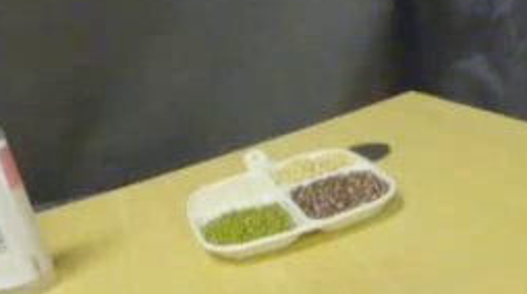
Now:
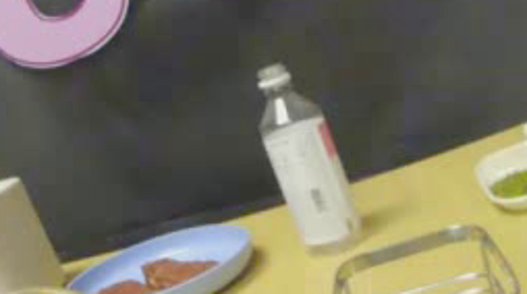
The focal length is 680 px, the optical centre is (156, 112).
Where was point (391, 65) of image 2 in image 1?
[102, 76]
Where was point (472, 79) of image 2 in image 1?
[184, 96]
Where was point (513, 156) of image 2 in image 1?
[231, 190]
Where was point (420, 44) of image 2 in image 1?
[128, 55]
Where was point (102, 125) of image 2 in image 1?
out of view
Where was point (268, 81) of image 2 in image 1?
out of view
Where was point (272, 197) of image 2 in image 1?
out of view
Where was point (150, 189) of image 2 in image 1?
out of view
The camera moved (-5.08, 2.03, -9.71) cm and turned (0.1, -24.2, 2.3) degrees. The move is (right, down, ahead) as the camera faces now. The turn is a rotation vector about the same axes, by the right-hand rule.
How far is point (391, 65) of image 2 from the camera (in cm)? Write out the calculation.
In image 1: (102, 76)
Lens distortion: too large to triangulate
Depth ≈ 86.6 cm
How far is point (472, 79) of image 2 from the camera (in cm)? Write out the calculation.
In image 1: (184, 96)
Lens distortion: too large to triangulate
Depth ≈ 82.4 cm
